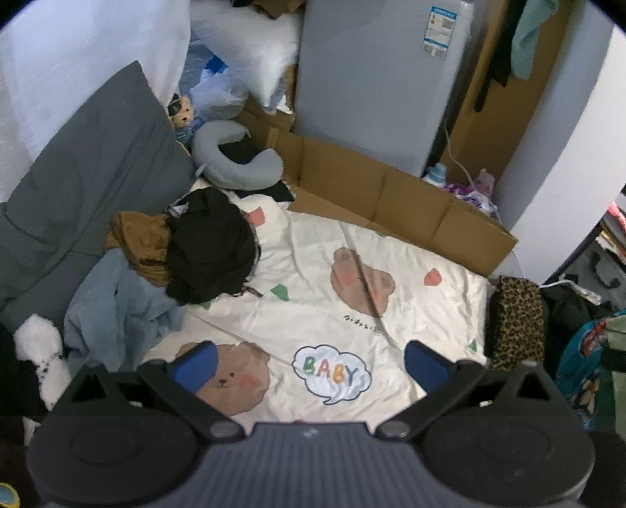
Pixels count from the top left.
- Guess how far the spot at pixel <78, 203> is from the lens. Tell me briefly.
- 43.1 cm or so.
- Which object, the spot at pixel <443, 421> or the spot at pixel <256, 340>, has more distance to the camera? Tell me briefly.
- The spot at pixel <256, 340> lies farther out.
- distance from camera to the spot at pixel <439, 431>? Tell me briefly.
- Estimated at 5.5 cm.
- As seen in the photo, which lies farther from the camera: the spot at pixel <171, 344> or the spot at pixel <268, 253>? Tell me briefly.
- It's the spot at pixel <268, 253>.
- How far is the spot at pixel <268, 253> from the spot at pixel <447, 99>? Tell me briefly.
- About 65.3 cm, straight-line.
